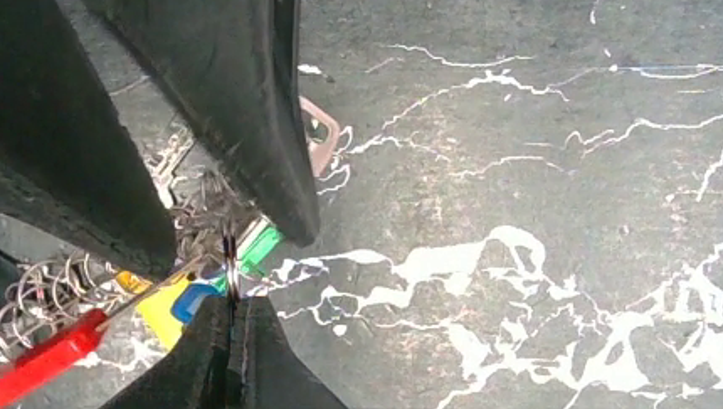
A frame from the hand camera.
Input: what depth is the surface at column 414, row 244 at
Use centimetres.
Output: about 25.5 centimetres
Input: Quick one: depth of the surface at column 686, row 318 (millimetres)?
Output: about 262 millimetres
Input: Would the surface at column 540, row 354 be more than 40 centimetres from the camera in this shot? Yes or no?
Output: no
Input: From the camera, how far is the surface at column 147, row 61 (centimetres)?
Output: about 8.6 centimetres
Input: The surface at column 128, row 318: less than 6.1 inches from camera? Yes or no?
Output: no
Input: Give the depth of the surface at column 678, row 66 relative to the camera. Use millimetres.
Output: about 257 millimetres
